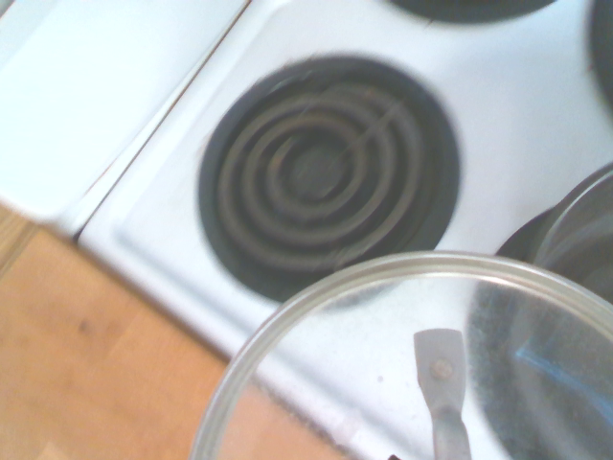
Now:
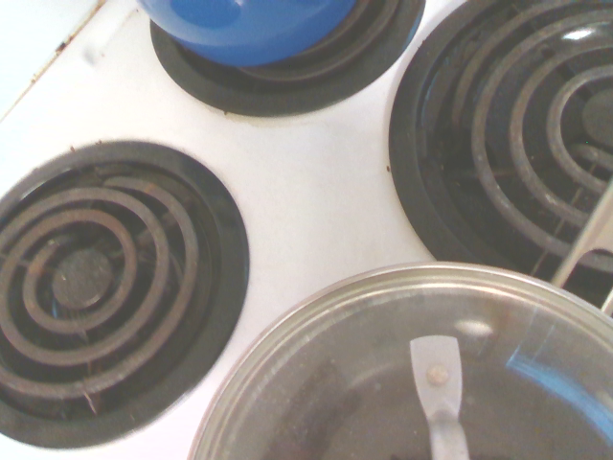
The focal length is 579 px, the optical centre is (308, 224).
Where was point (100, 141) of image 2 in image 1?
[316, 52]
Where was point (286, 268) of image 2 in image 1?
[501, 160]
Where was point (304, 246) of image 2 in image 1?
[516, 141]
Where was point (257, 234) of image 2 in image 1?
[470, 131]
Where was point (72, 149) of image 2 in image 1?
[291, 60]
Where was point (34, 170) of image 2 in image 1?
[260, 80]
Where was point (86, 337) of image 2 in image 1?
[328, 220]
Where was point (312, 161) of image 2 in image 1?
[517, 65]
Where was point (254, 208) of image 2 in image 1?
[465, 109]
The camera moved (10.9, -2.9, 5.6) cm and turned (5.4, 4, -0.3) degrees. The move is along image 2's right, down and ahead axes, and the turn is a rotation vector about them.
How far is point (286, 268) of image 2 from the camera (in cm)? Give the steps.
Match in image 1: (501, 160)
Lens distortion: small
With the camera's turn undone = (501, 160) rotated by (-5.4, -4, 0.3) degrees = (456, 216)
Parallax in x = 456 - 286 = 170 px
Pixels from centre = 456 - 308 = 148 px
Depth = (focal length * move right - pixels from centre * move ahead) / parallax = (579 * 10.9 - 148 * 5.6) / 170 = (6311.1 - 828.8) / 170 = 5482.3 / 170 = 32.2 cm
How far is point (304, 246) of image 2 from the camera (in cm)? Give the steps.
Match in image 1: (516, 141)
Lens distortion: small
With the camera's turn undone = (516, 141) rotated by (-5.4, -4, 0.3) degrees = (470, 198)
Parallax in x = 470 - 304 = 166 px
Pixels from centre = 470 - 308 = 162 px
Depth = (focal length * move right - pixels from centre * move ahead) / parallax = (579 * 10.9 - 162 * 5.6) / 166 = (6311.1 - 907.2) / 166 = 5403.9 / 166 = 32.6 cm
